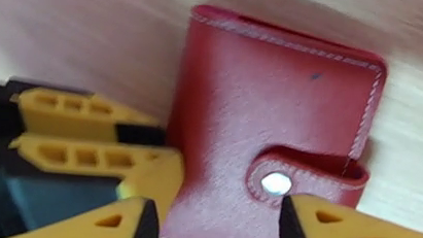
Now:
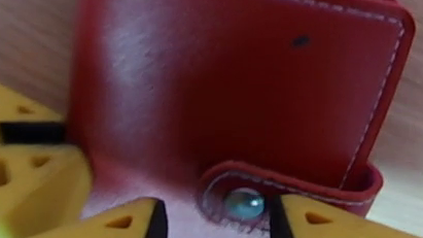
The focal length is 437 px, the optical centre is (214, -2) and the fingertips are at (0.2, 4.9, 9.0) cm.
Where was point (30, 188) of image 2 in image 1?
[148, 170]
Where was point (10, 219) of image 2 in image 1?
[137, 186]
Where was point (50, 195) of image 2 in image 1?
[161, 175]
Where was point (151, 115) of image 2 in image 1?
[224, 124]
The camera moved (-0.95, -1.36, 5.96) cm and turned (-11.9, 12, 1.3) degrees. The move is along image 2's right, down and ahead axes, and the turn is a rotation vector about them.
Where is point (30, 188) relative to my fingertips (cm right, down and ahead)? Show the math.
Same point in image 1: (148, 170)
Lens distortion: too large to triangulate
Estimated depth ≈ 8.3 cm
Right of the camera ≈ -4.1 cm
Down from the camera ≈ 4.2 cm
From the fingertips = (right, down, depth) - fingertips = (-4.1, 4.2, 8.3) - (0.2, 4.9, 9.0) = (-4.3, -0.7, -0.7) cm
If I closed now, would that point be between the fingertips? maybe
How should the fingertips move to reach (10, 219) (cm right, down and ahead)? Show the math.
Same point in image 1: (137, 186)
Lens distortion: too large to triangulate
Estimated depth ≈ 7.3 cm
Right of the camera ≈ -4.2 cm
Down from the camera ≈ 4.6 cm
From the fingertips = (right, down, depth) - fingertips = (-4.2, 4.6, 7.3) - (0.2, 4.9, 9.0) = (-4.4, -0.3, -1.7) cm
If I closed now, would that point be between the fingertips? maybe
